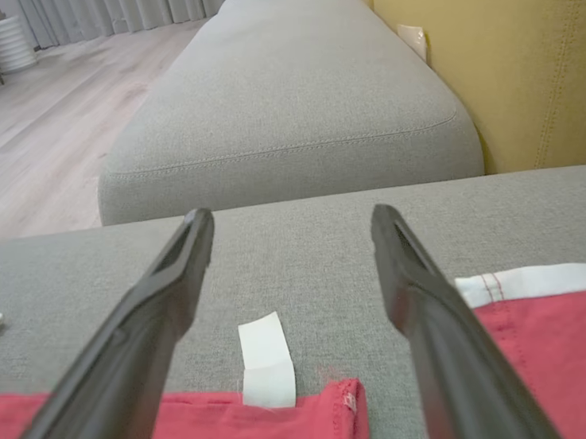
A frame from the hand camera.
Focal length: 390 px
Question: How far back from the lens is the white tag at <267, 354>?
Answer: 215 millimetres.

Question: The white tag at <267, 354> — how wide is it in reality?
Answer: 26 millimetres.

